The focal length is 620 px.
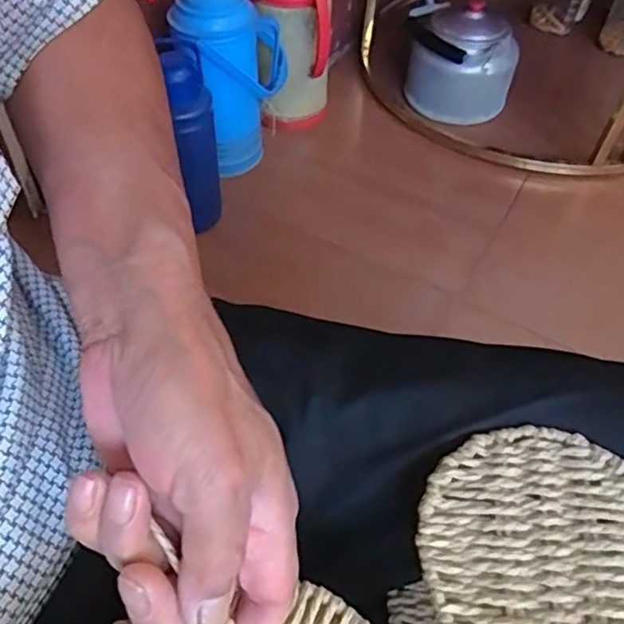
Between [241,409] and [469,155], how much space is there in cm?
109.3

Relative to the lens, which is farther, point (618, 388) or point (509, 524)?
point (618, 388)

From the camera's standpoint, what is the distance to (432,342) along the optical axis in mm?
399

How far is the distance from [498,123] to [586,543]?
121.3 cm

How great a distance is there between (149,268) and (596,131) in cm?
127.8

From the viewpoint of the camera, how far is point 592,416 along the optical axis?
1.102 feet

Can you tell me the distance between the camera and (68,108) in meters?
0.29

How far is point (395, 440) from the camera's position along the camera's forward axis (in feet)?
1.12

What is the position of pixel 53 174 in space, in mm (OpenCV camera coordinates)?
(-128, -68, 294)

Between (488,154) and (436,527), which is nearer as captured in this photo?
(436,527)

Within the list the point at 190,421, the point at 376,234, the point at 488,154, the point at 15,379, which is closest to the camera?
the point at 190,421

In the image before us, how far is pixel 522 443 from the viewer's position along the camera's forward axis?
12.98 inches

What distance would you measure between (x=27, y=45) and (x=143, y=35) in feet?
0.21

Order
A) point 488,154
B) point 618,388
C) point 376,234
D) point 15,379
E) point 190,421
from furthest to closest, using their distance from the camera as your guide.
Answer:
point 488,154, point 376,234, point 618,388, point 15,379, point 190,421

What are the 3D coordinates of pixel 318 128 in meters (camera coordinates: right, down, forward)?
(0.013, -0.381, 1.269)

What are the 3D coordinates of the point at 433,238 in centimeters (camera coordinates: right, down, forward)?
(20.6, -12.6, 106.6)

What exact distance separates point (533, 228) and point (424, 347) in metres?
0.84

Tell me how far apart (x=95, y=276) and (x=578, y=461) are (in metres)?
0.25

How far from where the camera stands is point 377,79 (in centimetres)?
135.2

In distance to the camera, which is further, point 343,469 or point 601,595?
point 343,469

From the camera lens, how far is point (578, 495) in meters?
0.31

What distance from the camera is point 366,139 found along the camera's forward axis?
1.29m

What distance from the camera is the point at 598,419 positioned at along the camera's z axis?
33.4 centimetres
